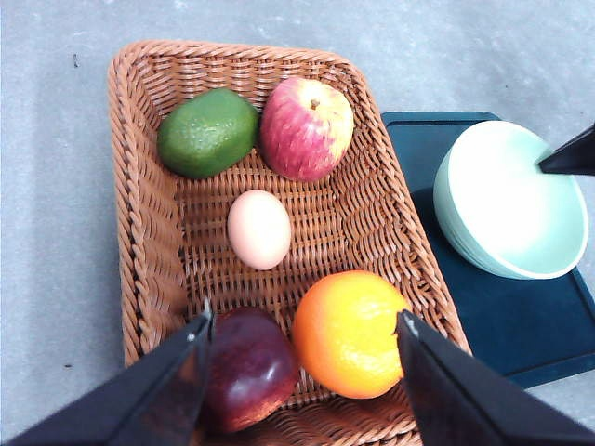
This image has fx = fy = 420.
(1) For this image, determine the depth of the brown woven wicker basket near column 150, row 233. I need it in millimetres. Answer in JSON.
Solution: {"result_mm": 256}
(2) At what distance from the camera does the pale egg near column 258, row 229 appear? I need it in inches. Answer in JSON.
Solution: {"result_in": 11.1}
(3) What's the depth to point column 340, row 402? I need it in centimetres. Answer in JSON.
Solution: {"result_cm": 27.9}
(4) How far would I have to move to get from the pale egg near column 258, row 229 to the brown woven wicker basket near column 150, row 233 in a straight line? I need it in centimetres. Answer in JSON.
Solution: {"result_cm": 6.8}
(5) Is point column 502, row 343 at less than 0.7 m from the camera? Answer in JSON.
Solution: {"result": true}
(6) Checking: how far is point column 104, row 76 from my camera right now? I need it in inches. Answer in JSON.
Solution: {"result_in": 14.3}
